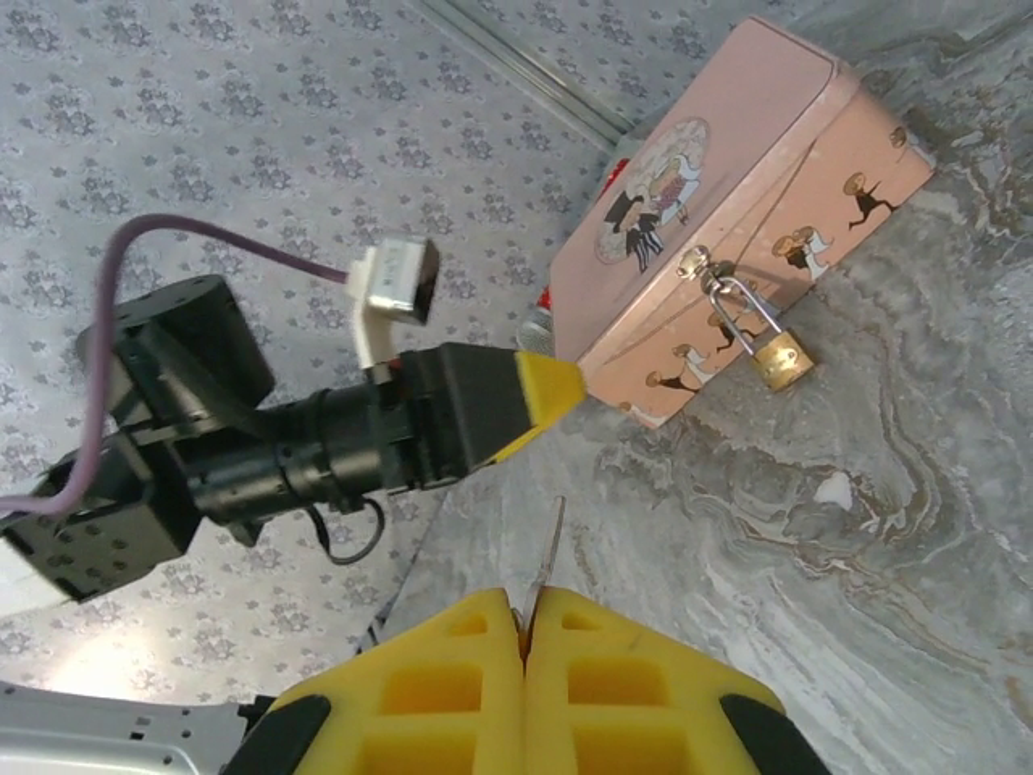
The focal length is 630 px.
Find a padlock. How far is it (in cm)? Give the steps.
Pixel: (783, 362)
Endpoints: (715, 276), (795, 379)
Size in the image = √((795 - 715)² + (379 - 276)²) = 130 px
Physical size ≈ 7.6 cm
Distance = focal length · physical size / size in the image = 630 · 7.6 / 130 = 36.8 cm
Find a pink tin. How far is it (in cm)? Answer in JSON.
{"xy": [777, 162], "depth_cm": 33.4}
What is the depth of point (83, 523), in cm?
29.4
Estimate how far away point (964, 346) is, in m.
0.281
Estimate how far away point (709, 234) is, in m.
0.360
